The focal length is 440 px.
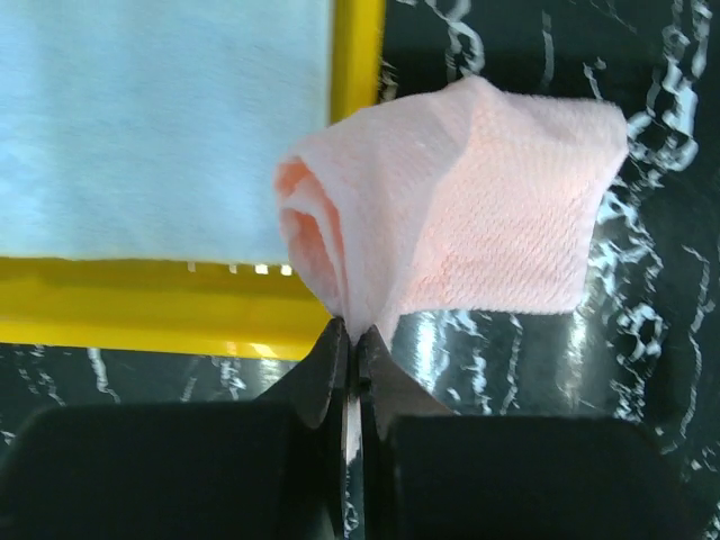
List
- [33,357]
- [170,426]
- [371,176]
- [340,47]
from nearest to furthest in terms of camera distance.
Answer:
1. [170,426]
2. [371,176]
3. [340,47]
4. [33,357]

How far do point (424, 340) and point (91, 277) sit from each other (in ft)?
0.724

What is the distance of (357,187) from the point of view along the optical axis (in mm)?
149

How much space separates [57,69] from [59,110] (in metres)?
0.020

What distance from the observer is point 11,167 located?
9.12 inches

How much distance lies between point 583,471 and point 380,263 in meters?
0.121

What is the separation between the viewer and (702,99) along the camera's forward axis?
0.864 feet

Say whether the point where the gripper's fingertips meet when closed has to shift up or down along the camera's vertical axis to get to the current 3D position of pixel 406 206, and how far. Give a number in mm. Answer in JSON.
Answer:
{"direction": "up", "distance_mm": 44}

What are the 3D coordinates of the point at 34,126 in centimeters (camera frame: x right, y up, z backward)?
(-17.2, 7.8, -22.8)

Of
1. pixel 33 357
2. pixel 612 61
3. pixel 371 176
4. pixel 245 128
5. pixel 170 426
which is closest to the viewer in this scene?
pixel 170 426

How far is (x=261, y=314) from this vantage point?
0.833 ft

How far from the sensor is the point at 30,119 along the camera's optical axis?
22.7 centimetres

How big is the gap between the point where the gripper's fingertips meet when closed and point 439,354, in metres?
0.173

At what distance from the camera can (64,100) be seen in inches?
8.88

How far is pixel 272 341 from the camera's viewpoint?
0.235 meters

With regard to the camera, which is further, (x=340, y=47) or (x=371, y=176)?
(x=340, y=47)

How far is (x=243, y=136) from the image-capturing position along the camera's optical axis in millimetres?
232

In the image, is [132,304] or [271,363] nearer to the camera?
[132,304]

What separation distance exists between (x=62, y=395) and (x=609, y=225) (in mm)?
394

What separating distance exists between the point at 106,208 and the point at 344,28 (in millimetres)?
159

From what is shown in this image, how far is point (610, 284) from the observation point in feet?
0.974

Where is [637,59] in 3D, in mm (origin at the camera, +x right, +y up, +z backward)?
(162, 127, -256)

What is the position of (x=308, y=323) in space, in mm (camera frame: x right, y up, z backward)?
(-30, -28, -250)

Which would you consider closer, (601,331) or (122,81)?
(122,81)

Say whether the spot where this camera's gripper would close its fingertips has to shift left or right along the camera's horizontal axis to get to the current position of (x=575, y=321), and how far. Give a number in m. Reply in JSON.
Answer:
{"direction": "right", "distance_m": 0.151}

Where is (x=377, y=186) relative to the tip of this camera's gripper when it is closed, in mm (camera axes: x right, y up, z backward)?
(7, 50, -5)

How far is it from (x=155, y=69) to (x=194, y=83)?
20 mm
